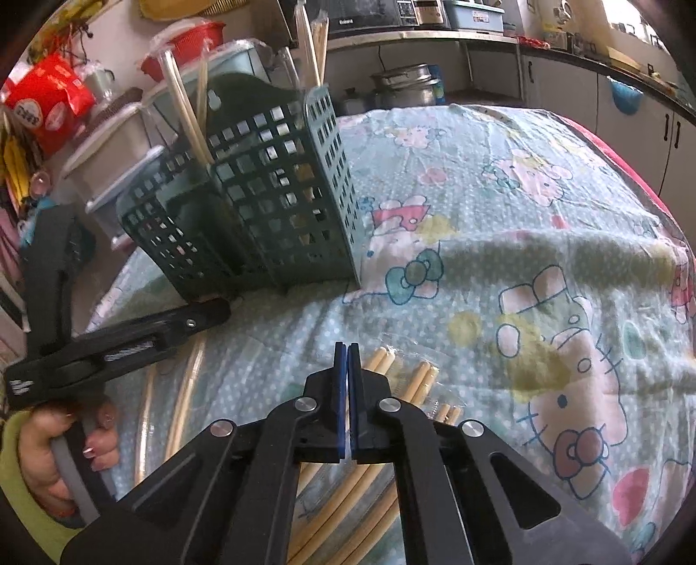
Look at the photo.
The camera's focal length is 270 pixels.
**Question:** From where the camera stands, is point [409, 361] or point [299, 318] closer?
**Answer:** point [409, 361]

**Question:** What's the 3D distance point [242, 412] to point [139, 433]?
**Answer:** 10.5 centimeters

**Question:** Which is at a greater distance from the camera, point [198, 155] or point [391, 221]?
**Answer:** point [391, 221]

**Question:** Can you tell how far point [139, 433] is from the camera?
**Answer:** 13.4 centimeters

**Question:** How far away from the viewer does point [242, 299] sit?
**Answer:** 20.0 centimeters

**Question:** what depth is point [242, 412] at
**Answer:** 13.5 centimeters

